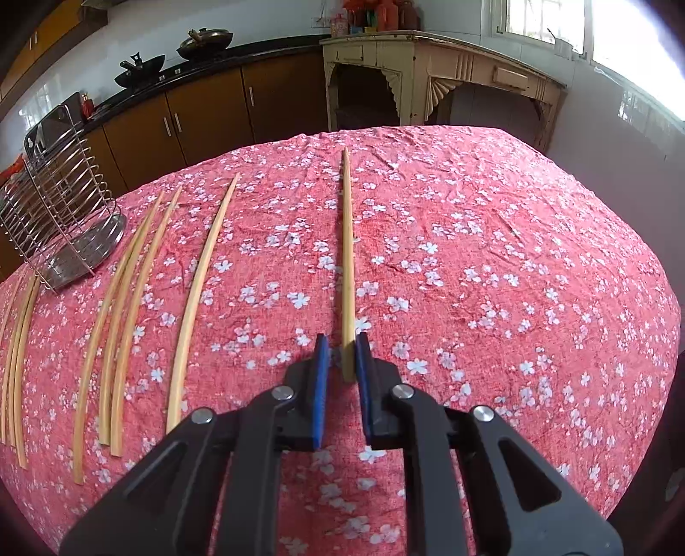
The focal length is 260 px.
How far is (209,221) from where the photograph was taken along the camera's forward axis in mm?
201

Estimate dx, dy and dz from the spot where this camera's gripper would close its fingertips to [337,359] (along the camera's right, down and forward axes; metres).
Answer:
(-0.003, 0.002, -0.005)

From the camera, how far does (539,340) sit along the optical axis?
0.121 meters

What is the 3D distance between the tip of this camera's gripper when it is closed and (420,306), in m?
0.050

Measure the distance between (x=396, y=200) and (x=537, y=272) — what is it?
0.425 feet

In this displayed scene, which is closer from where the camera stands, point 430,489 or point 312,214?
point 430,489

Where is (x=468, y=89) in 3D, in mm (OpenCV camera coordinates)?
(710, -1065, 1064)

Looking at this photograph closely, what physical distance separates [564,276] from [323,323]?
186 mm

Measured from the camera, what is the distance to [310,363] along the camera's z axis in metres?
0.099

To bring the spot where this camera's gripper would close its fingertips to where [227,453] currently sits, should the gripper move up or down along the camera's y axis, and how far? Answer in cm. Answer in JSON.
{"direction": "down", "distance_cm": 1.7}

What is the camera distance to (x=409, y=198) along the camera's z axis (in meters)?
0.216

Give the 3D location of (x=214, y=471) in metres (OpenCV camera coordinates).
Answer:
(-0.035, 0.054, 0.052)

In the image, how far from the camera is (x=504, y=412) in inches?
3.91

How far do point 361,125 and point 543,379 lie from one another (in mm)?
1004

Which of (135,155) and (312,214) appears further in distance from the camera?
(135,155)

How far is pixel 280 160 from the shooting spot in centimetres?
26.6

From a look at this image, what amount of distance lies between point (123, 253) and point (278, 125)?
1229mm

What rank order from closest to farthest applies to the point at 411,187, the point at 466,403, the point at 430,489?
the point at 430,489
the point at 466,403
the point at 411,187

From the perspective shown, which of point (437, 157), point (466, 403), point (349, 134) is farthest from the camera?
point (349, 134)

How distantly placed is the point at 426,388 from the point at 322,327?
0.201ft

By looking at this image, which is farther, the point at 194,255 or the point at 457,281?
the point at 194,255

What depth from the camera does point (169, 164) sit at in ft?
3.389

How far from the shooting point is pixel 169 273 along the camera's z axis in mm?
164

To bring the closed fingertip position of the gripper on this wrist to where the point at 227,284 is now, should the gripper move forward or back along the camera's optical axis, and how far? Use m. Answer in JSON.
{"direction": "forward", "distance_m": 0.026}

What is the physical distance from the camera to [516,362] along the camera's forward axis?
115 millimetres

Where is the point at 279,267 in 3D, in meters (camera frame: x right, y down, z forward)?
(-0.039, -0.007, 0.163)

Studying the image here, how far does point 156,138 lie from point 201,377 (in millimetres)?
1349
